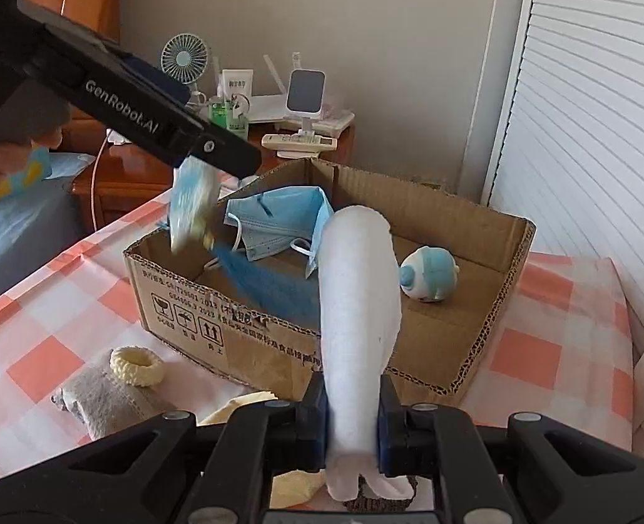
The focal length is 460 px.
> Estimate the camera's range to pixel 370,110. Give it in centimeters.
105.2 cm
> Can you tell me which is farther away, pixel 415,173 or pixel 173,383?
pixel 415,173
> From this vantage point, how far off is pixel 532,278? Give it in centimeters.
45.2 cm
